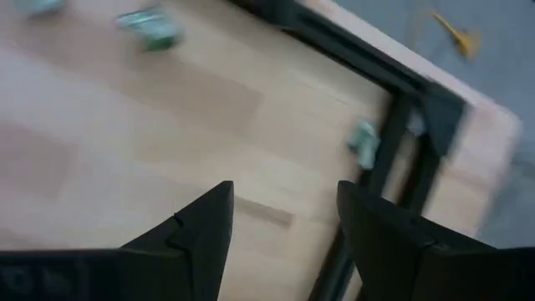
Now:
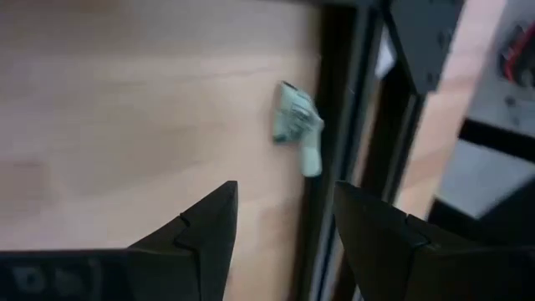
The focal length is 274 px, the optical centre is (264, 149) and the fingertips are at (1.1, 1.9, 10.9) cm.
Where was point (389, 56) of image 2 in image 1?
[422, 127]
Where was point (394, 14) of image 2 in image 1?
[426, 103]
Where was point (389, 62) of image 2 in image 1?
[421, 130]
